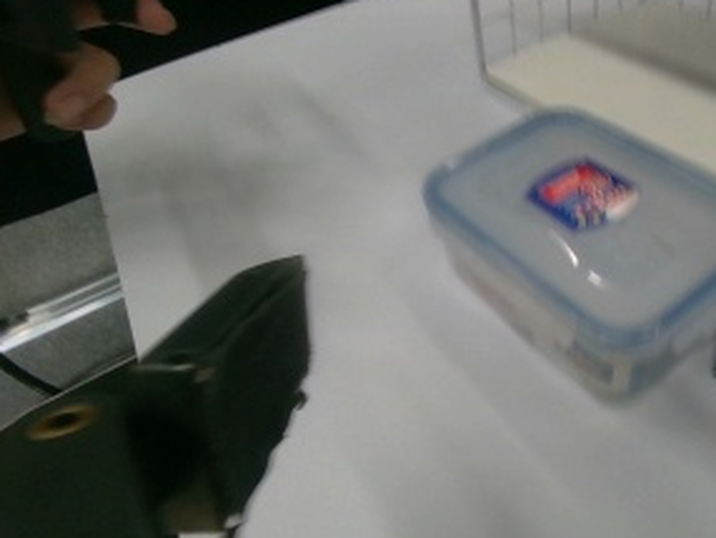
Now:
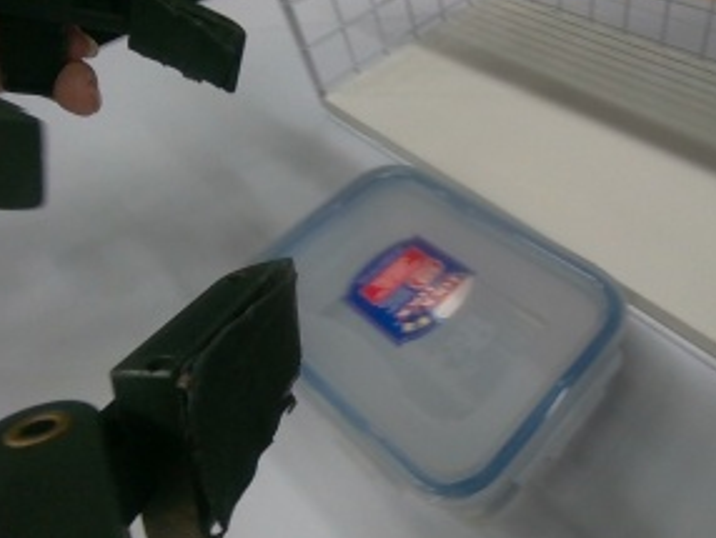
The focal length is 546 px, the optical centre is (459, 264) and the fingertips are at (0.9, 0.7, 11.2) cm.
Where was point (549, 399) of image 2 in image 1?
[707, 285]
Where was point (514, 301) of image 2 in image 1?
[675, 212]
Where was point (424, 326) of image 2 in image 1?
[596, 223]
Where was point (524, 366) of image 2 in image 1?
[683, 260]
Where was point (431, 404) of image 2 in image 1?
[603, 277]
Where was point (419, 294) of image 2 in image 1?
[591, 197]
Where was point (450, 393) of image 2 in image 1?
[619, 271]
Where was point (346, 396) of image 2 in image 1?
[529, 265]
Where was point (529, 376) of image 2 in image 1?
[687, 267]
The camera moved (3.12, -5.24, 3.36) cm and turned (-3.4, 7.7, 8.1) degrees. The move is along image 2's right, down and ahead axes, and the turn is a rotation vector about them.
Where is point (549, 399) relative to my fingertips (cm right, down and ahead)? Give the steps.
In image 1: (707, 285)
Lens distortion: small
Without the rotation = (707, 285) rotated by (3.4, -7.7, -8.1) degrees = (622, 224)
Disparity in y = 224 - 399 = -175 px
Pixels from centre = 224 - 264 = -40 px
Depth = (focal length * move down - pixels from centre * move ahead) / disparity = (546 * (-5.24) - (-40) * 3.36) / (-175) = (-2861.04 - (-134.4)) / (-175) = -2726.64 / (-175) = 15.6 cm
Right of the camera = (x - centre x) * depth / focal length = (549 - 459) * 15.6 / 546 = 2.6 cm
Down from the camera = (y - centre y) * depth / focal length = (399 - 264) * 15.6 / 546 = 3.9 cm
From the fingertips = (right, down, depth) - fingertips = (2.6, 3.9, 15.6) - (0.9, 0.7, 11.2) = (1.7, 3.2, 4.4) cm
Between the fingers? no
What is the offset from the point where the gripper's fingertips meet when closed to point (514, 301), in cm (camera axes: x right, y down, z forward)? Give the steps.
In image 1: (675, 212)
Lens distortion: small
Without the rotation = (675, 212) rotated by (3.4, -7.7, -8.1) degrees = (584, 158)
Disparity in y = 158 - 301 = -143 px
Pixels from centre = 158 - 264 = -106 px
Depth = (focal length * move down - pixels from centre * move ahead) / disparity = (546 * (-5.24) - (-106) * 3.36) / (-143) = (-2861.04 - (-356.16)) / (-143) = -2504.88 / (-143) = 17.5 cm
Right of the camera = (x - centre x) * depth / focal length = (514 - 459) * 17.5 / 546 = 1.8 cm
Down from the camera = (y - centre y) * depth / focal length = (301 - 264) * 17.5 / 546 = 1.2 cm
From the fingertips = (right, down, depth) - fingertips = (1.8, 1.2, 17.5) - (0.9, 0.7, 11.2) = (0.9, 0.5, 6.3) cm
Between the fingers? no
